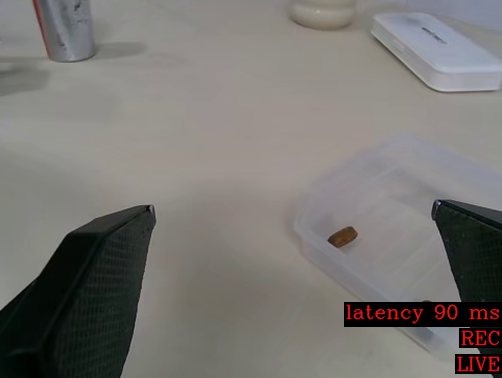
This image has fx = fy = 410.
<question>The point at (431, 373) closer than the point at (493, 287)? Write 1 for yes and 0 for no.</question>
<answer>0</answer>
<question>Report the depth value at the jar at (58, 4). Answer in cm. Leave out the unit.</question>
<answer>40.5</answer>
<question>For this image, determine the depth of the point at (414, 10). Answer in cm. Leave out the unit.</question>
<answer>70.2</answer>
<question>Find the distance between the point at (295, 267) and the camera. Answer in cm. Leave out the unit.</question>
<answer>23.3</answer>
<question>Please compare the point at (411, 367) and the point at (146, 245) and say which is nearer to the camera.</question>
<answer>point at (146, 245)</answer>
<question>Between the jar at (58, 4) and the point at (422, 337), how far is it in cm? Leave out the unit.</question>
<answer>43.0</answer>
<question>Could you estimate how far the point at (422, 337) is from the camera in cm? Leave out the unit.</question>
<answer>19.7</answer>
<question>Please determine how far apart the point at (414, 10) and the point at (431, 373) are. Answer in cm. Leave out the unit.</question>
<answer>68.8</answer>
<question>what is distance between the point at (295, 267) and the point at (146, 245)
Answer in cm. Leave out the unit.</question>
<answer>14.7</answer>
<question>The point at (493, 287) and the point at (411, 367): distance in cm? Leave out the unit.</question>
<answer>13.0</answer>
